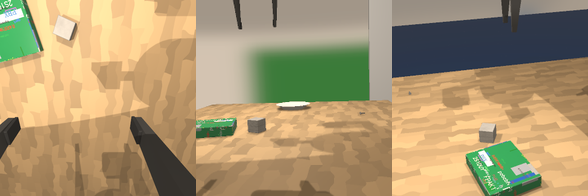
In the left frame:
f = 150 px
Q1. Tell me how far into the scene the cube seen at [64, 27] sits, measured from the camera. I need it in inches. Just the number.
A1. 12.7

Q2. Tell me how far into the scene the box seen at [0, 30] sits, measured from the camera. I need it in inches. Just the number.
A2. 12.7

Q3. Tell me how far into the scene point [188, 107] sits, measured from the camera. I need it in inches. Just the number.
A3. 18.3

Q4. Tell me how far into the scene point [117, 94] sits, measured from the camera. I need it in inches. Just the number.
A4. 17.0

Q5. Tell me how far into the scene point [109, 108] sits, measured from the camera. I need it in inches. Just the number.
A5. 17.6

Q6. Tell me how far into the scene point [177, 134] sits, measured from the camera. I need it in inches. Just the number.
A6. 19.6

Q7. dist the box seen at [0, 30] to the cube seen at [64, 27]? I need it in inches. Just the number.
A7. 5.7

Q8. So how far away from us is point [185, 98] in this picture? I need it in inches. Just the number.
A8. 17.8

